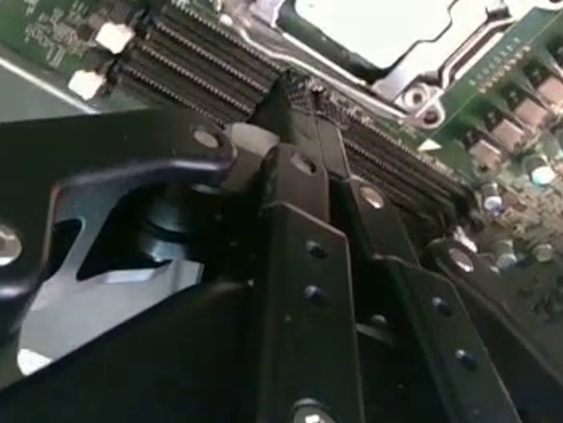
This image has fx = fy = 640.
camera proximity point (x=124, y=242) vs point (x=197, y=288) ... Point (x=197, y=288)
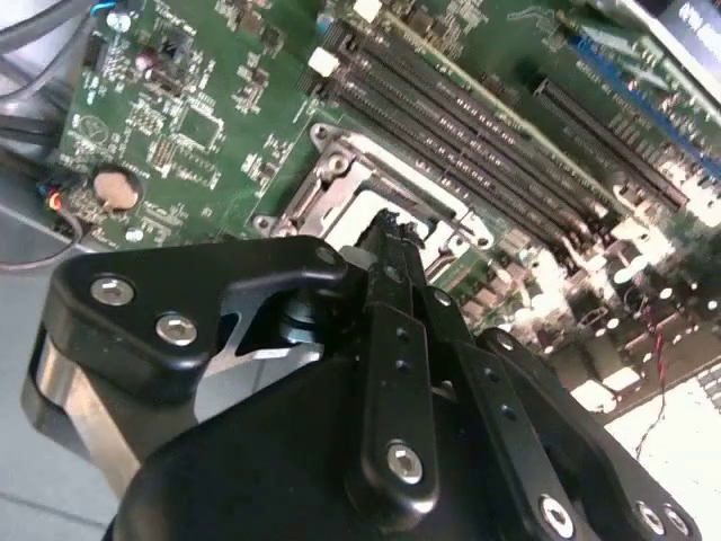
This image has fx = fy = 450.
camera proximity point (x=170, y=520) vs point (x=156, y=109) ... Point (x=170, y=520)
